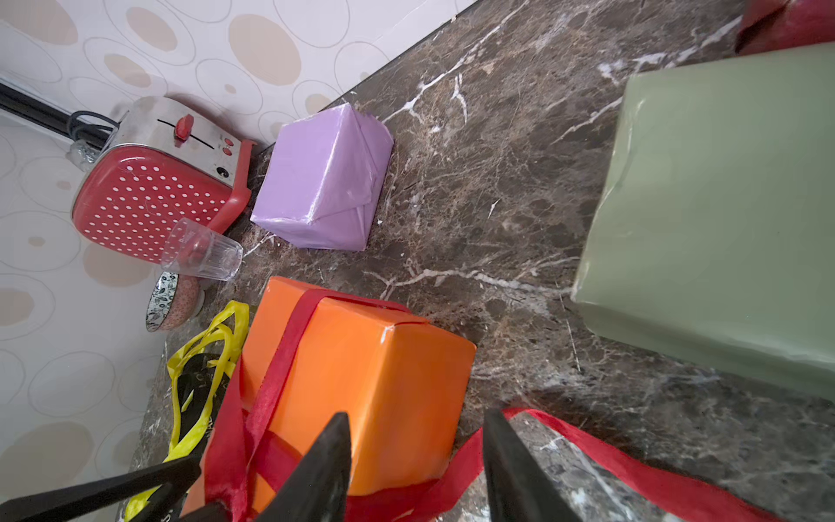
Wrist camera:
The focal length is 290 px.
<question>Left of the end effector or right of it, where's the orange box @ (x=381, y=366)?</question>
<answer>left</answer>
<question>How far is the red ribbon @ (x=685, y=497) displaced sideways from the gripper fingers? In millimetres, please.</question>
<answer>right 135 mm</answer>
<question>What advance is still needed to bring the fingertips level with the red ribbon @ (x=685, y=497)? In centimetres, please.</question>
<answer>2.0 cm</answer>
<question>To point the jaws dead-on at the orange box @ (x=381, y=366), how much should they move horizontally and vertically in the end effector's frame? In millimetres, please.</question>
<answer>left 18 mm and down 23 mm</answer>
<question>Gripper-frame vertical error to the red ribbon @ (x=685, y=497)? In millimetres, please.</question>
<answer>down 78 mm</answer>
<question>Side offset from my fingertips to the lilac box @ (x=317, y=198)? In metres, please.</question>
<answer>left 0.098 m</answer>
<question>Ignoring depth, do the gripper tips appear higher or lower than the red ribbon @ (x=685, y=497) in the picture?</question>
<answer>higher</answer>
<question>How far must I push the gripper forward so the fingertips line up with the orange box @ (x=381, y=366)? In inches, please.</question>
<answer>1.8 in</answer>
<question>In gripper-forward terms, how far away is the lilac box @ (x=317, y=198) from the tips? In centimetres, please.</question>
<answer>21.8 cm</answer>
